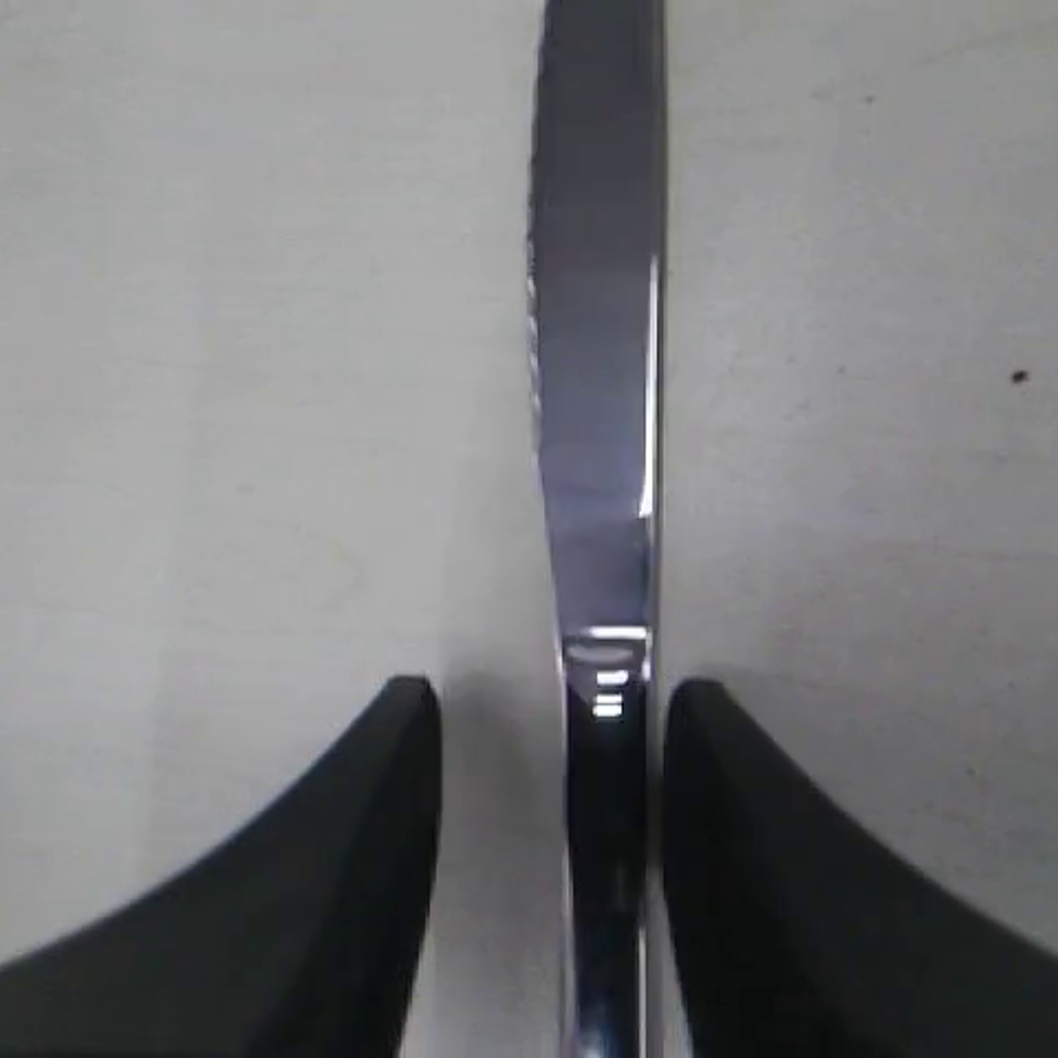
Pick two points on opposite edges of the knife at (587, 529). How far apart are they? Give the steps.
Real size ≈ 1.3 cm
Opposite edges: (547, 529), (653, 529)
Size in pixels = 653 - 547 = 106 px
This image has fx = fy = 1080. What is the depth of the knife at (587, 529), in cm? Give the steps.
Depth = focal length · real size / size in pixels = 1080 · 1.3 / 106 = 13.2 cm
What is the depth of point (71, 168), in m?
0.16
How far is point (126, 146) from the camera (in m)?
0.16
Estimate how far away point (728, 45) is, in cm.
13.8
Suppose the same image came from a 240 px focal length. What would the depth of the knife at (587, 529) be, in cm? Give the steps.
Depth = focal length · real size / size in pixels = 240 · 1.3 / 106 = 2.9 cm
